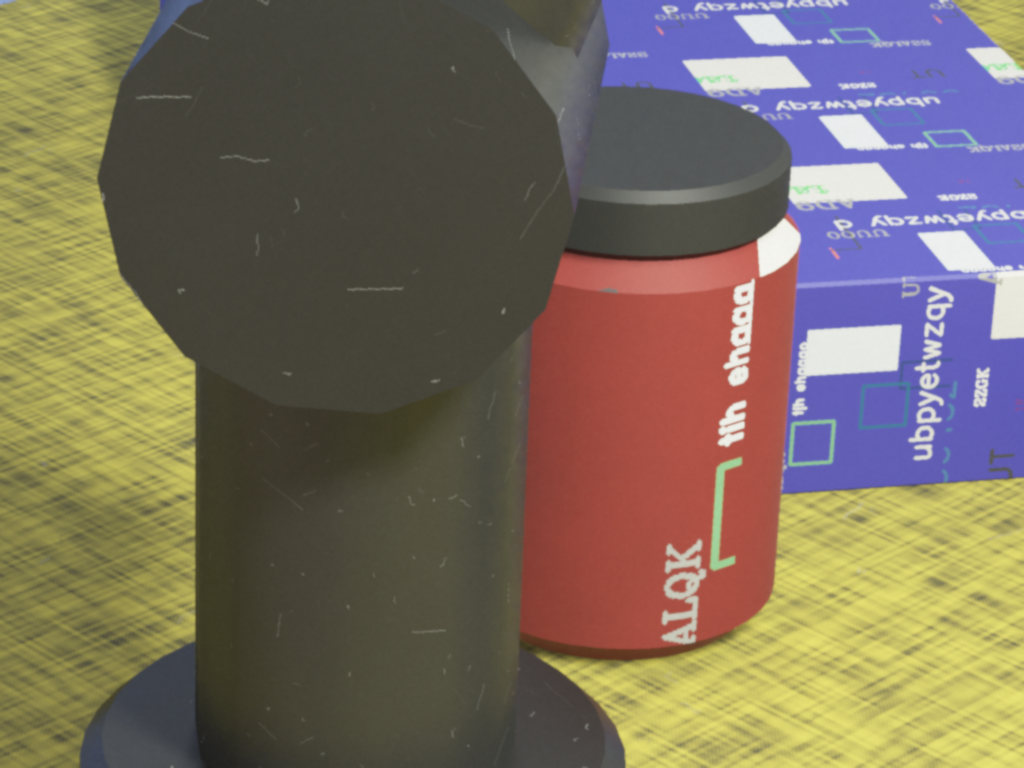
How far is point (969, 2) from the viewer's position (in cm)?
116.7

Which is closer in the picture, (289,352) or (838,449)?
(289,352)

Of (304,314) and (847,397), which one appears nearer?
(304,314)

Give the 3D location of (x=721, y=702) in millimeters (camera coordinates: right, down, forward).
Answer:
(43, 65, 747)

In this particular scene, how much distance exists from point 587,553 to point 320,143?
195 mm

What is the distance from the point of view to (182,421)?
860 millimetres

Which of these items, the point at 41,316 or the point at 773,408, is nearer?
the point at 773,408

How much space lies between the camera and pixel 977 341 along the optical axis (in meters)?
0.830

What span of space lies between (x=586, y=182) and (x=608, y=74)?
22.0 centimetres

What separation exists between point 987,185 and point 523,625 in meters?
0.188

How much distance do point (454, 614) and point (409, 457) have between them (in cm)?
3.3

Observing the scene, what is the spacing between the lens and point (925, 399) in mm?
833

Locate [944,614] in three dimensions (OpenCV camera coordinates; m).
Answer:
(0.093, 0.050, 0.786)

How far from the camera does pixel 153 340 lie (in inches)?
35.52

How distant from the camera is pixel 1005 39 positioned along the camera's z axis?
3.723 ft

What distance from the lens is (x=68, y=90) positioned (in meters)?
1.063

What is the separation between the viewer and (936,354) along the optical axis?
82.9 centimetres
